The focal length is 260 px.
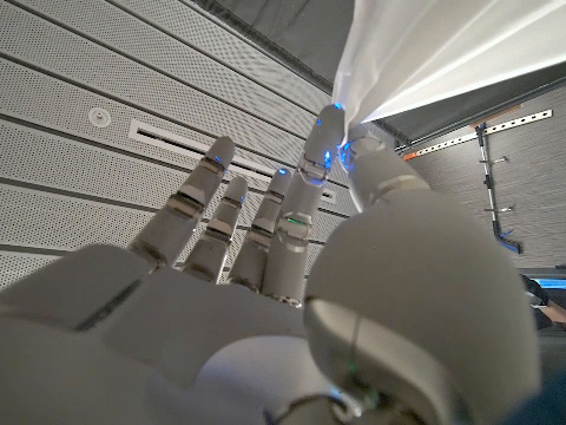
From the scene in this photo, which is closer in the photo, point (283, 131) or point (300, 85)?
point (283, 131)

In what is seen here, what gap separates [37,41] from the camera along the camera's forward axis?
3.205ft

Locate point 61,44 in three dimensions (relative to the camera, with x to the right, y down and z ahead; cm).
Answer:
(-84.7, -59.3, 101.8)

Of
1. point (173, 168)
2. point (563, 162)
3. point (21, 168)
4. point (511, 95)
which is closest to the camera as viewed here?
point (511, 95)

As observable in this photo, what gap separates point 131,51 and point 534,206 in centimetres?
232.4

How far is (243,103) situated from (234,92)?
6.9cm

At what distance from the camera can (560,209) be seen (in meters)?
1.528

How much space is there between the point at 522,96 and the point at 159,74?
1.334 meters

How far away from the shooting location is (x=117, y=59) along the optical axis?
1124mm

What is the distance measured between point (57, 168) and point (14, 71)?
1.090 ft

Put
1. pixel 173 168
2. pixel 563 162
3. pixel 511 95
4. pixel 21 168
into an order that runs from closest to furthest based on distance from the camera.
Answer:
pixel 511 95 < pixel 21 168 < pixel 173 168 < pixel 563 162

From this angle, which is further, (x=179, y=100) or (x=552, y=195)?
(x=552, y=195)

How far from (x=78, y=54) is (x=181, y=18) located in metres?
0.521

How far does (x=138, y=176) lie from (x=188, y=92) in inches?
18.11

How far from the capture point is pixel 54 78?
3.237 feet

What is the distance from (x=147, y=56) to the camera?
1202mm

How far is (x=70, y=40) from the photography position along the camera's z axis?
40.84 inches

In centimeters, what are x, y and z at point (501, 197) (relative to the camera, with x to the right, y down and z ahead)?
(146.1, -8.9, 179.2)

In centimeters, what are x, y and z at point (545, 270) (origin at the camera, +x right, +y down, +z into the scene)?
(150.6, 31.1, 153.0)

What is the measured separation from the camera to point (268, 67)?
1.612 metres

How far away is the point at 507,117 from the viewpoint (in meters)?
1.863

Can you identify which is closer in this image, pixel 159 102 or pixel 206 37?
pixel 159 102

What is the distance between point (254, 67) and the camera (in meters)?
1.548
